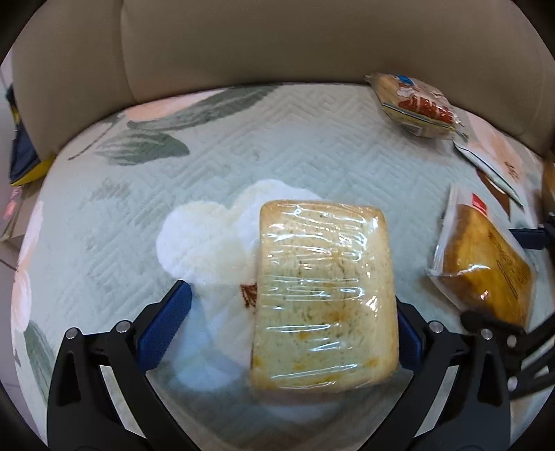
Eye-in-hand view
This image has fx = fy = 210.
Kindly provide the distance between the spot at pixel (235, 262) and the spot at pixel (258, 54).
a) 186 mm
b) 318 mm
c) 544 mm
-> a)
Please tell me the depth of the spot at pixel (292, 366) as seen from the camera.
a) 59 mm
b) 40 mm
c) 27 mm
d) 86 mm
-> a)
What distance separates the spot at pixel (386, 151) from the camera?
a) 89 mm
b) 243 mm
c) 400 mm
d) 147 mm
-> d)
